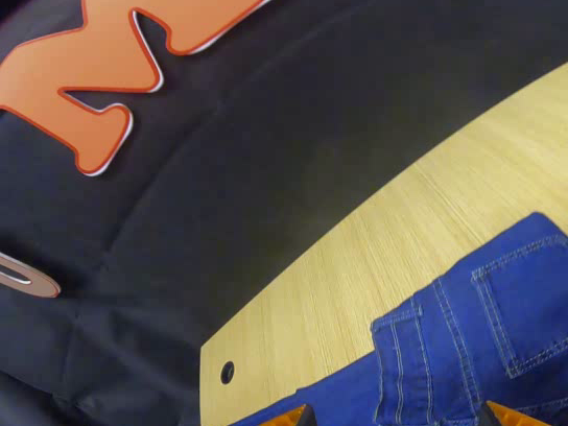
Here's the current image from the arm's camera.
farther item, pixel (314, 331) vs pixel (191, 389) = pixel (191, 389)
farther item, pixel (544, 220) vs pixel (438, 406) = pixel (544, 220)
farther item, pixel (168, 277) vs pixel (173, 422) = pixel (173, 422)
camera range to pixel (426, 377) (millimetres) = 250
